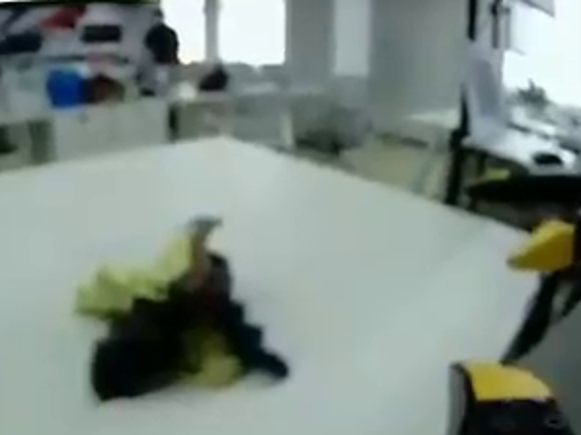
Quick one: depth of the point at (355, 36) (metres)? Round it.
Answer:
4.5m.
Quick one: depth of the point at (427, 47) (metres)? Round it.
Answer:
4.6m.
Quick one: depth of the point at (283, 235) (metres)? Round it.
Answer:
0.7m.
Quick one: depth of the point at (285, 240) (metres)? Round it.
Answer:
0.7m.
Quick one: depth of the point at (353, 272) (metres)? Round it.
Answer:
0.6m.
